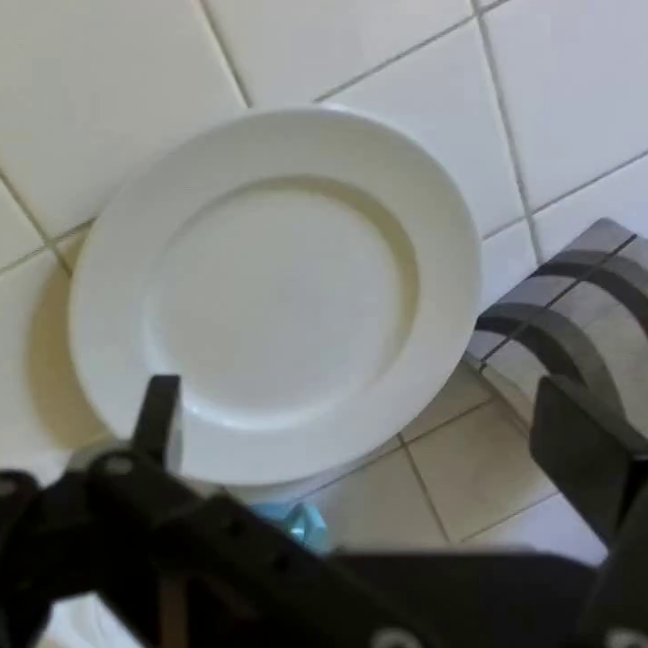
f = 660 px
estimated width of the plate = 20.9 cm
camera range to the plate = 33.6 cm
